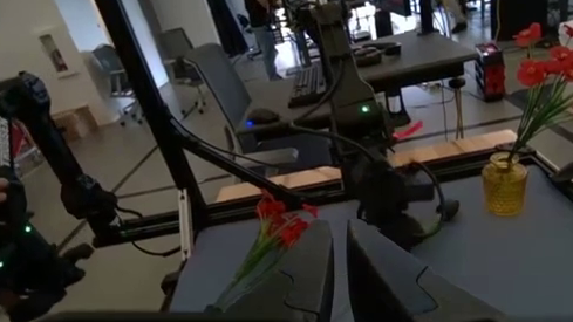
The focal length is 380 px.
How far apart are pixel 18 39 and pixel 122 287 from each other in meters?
4.012

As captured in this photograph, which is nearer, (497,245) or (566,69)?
(566,69)

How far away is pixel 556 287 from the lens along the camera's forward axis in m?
0.498

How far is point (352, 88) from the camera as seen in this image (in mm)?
547

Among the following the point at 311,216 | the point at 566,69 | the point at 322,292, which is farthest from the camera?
the point at 311,216

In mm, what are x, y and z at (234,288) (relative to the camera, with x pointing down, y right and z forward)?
(222, -89, 660)

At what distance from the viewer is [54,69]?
490.5 cm

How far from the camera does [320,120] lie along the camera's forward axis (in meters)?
1.199

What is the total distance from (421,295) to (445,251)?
61.7 cm

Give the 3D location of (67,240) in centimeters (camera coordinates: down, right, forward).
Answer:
(57.2, -156.7, 277.1)

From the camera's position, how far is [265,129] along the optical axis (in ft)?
4.007

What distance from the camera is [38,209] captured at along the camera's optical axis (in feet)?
11.281

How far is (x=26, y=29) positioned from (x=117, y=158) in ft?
6.686

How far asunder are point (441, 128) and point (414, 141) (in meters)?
0.260

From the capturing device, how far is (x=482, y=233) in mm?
629

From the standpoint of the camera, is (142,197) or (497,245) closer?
(497,245)

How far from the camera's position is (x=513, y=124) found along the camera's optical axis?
108.02 inches

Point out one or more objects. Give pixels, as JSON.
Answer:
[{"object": "red-pink bloom", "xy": [407, 130]}]
